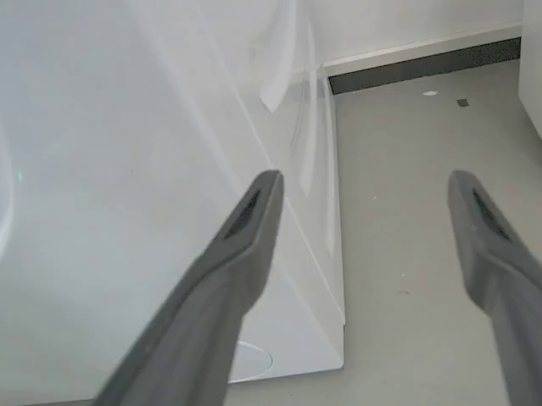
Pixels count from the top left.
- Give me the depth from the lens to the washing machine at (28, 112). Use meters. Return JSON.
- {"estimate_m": 0.205}
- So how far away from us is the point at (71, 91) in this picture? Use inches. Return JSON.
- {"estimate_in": 7.6}
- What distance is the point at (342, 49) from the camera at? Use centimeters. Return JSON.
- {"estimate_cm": 72.4}
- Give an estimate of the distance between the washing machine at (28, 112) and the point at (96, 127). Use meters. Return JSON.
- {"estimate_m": 0.028}
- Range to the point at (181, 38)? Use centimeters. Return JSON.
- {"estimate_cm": 19.2}
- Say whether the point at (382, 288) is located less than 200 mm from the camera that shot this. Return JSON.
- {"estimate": false}
